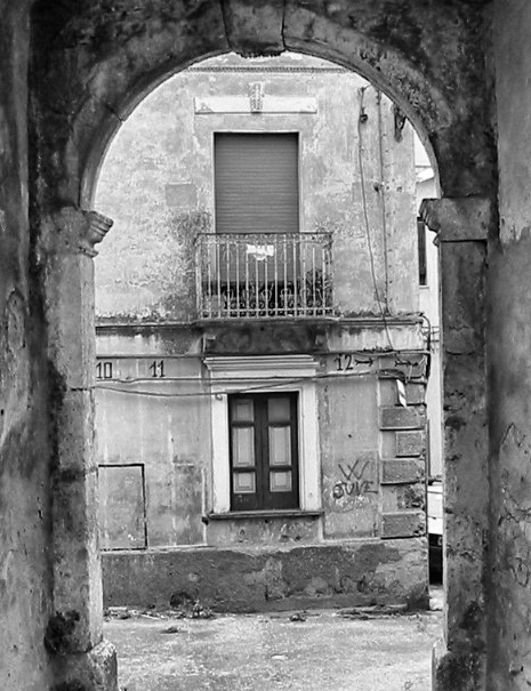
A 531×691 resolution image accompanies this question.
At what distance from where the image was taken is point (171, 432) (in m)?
13.1

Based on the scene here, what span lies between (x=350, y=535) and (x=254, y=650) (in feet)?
10.5

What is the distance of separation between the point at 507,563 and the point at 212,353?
297 inches

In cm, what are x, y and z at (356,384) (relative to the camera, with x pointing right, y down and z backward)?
(107, 45, -1329)

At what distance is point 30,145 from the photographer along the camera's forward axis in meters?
6.23

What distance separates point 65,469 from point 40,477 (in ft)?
0.66

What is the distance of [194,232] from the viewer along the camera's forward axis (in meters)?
13.2

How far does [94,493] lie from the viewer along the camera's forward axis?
6.50 metres

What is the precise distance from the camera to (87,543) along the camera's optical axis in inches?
249

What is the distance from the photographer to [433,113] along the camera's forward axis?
6185 millimetres

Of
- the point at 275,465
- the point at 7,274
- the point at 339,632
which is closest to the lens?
the point at 7,274

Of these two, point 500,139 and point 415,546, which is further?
point 415,546

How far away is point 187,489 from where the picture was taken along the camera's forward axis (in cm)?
1313

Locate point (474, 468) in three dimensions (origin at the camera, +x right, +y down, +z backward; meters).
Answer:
(1.12, 0.66, -6.09)

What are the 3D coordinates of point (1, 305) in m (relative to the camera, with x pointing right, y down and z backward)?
(-1.31, -0.20, -5.63)

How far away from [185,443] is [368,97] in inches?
182

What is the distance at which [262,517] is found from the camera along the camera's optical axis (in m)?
13.1

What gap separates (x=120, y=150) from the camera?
43.4 feet

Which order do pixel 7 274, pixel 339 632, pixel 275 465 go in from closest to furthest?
1. pixel 7 274
2. pixel 339 632
3. pixel 275 465

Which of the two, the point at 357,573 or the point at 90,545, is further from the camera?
the point at 357,573

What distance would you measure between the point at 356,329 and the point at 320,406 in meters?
0.99

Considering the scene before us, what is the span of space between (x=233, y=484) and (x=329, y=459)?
3.79ft

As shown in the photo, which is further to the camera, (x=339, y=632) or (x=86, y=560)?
(x=339, y=632)
